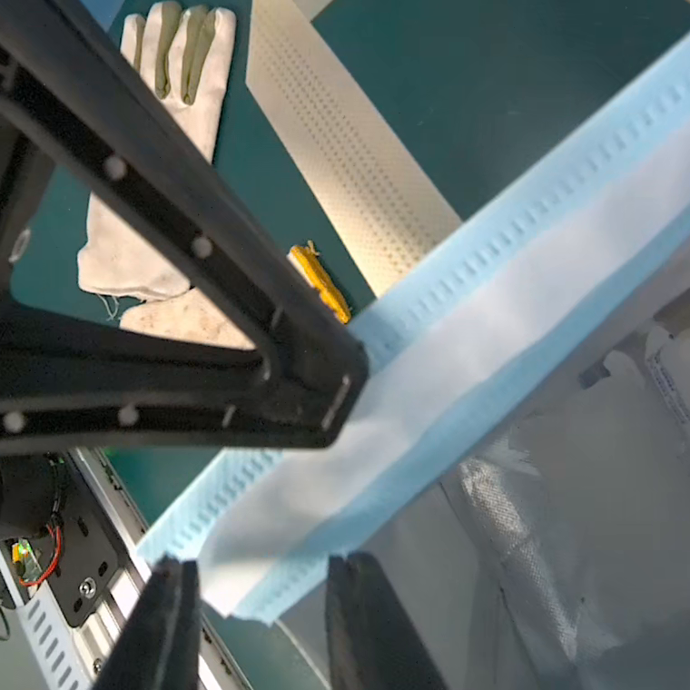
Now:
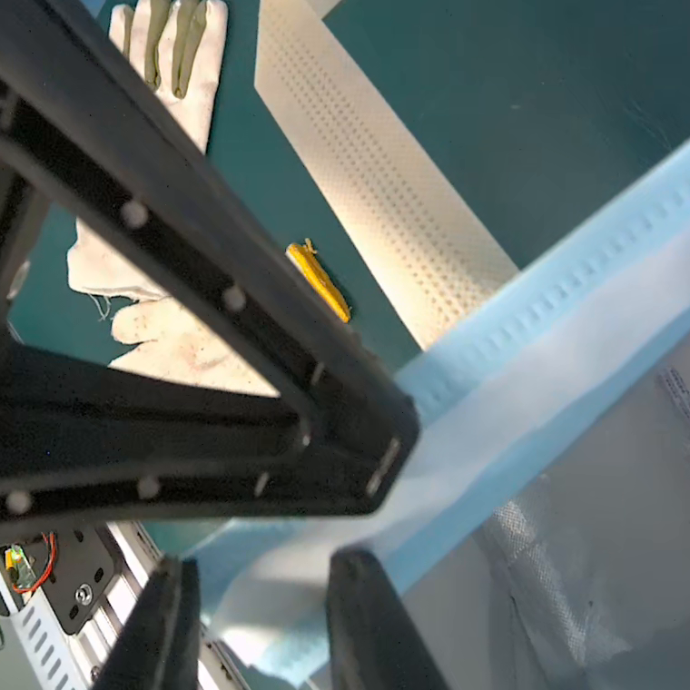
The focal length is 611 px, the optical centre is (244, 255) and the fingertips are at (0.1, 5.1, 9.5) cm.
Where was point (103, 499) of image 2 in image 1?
[87, 425]
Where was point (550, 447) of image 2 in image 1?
[498, 403]
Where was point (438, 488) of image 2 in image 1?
[394, 434]
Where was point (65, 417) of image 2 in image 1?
[57, 358]
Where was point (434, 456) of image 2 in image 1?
[387, 402]
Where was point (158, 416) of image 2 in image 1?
[138, 360]
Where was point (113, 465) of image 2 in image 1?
[96, 394]
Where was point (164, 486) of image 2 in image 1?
[142, 414]
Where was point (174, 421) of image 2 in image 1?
[152, 364]
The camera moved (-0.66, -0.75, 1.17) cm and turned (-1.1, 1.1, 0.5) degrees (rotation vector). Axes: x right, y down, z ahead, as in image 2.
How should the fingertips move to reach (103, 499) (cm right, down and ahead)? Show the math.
In image 1: (87, 425)
Lens distortion: small
Corrected for the turn = (87, 425) rotated by (1.1, -1.1, -0.5) degrees = (77, 415)
Disparity in y = 415 - 499 = -84 px
Pixels from centre = 415 - 255 = 160 px
Depth = (focal length · move down - pixels from centre · move ahead) / disparity = (611 · (-0.75) - 160 · 1.17) / (-84) = (-458.25 - 187.2) / (-84) = -645.45 / (-84) = 7.7 cm
Right of the camera ≈ -1.8 cm
Down from the camera ≈ 2.9 cm
Offset = (right, down, depth) - fingertips = (-1.8, 2.9, 7.7) - (0.1, 5.1, 9.5) = (-1.9, -2.2, -1.8) cm
Between the fingers? no
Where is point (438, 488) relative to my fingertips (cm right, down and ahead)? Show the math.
In image 1: (394, 434)
Lens distortion: small
Corrected for the turn = (394, 434) rotated by (1.1, -1.1, -0.5) degrees = (382, 419)
Disparity in y = 419 - 488 = -69 px
Pixels from centre = 419 - 255 = 164 px
Depth = (focal length · move down - pixels from centre · move ahead) / disparity = (611 · (-0.75) - 164 · 1.17) / (-69) = (-458.25 - 191.88) / (-69) = -650.13 / (-69) = 9.4 cm
Right of the camera ≈ 3.0 cm
Down from the camera ≈ 3.4 cm
Offset = (right, down, depth) - fingertips = (3.0, 3.4, 9.4) - (0.1, 5.1, 9.5) = (2.9, -1.7, -0.1) cm
Between the fingers? maybe
